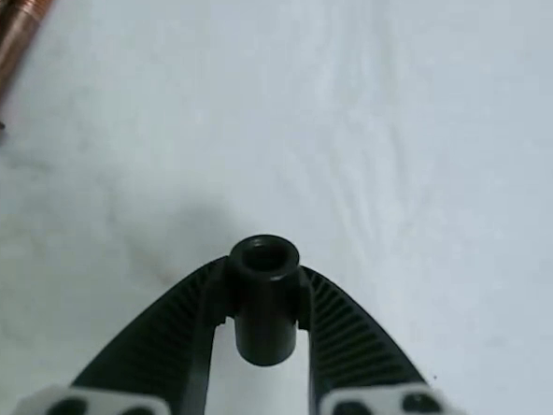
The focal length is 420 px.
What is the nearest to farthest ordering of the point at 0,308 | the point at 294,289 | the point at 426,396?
the point at 426,396 < the point at 294,289 < the point at 0,308

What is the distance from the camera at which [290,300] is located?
0.386 feet

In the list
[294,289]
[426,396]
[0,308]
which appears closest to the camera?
[426,396]

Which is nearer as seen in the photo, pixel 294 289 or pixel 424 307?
pixel 294 289

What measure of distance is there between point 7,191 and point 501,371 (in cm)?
18.7

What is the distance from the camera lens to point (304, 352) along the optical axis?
0.492 ft

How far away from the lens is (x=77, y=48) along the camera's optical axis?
0.493ft

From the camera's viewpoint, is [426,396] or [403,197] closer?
[426,396]

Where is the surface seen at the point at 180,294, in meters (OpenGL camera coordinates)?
(-0.025, -0.023, -0.109)

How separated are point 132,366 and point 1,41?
0.12 meters

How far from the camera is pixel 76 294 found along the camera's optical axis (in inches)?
5.83

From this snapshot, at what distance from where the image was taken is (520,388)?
15.2cm

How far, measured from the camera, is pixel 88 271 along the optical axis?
5.84 inches

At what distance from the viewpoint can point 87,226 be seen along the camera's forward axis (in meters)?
0.15

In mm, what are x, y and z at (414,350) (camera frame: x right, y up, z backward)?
(50, -52, -151)

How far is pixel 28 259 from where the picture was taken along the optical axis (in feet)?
0.48

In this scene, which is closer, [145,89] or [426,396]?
[426,396]

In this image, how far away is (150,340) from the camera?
0.303 feet

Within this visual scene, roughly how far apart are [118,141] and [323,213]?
77mm

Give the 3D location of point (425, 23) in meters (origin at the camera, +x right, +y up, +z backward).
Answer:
(0.054, 0.067, -0.155)

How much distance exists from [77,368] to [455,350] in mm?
135

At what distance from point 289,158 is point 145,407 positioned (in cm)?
9.9

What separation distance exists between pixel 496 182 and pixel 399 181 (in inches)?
1.40
